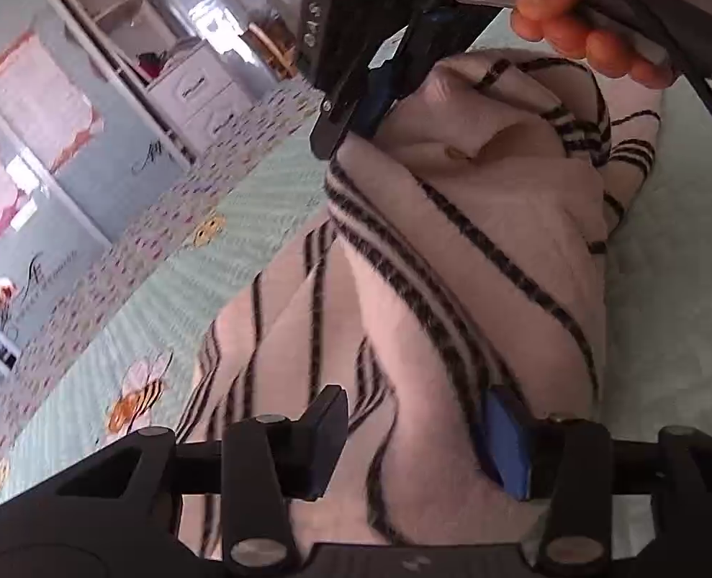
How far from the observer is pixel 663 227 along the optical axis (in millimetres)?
239

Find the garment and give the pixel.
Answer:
(467, 240)

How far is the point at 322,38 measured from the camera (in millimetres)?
197

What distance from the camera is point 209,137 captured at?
2.436 metres

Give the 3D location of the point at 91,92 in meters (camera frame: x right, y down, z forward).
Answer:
(-1.256, -0.886, 2.155)

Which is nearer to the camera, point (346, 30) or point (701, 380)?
point (701, 380)

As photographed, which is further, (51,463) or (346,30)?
(51,463)

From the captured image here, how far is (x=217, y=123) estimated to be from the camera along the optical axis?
8.048 feet

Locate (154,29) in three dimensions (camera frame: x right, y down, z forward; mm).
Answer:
(-1171, -1426, 2610)

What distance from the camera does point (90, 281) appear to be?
1.348m

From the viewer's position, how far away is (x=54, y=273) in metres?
2.193

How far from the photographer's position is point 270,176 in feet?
2.657

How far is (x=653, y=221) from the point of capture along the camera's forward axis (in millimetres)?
245

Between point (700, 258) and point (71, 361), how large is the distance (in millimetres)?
988

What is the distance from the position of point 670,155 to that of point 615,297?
0.359ft

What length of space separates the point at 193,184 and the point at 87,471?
131.8 cm

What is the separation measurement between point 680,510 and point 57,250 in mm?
2567

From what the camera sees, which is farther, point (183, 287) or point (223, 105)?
point (223, 105)
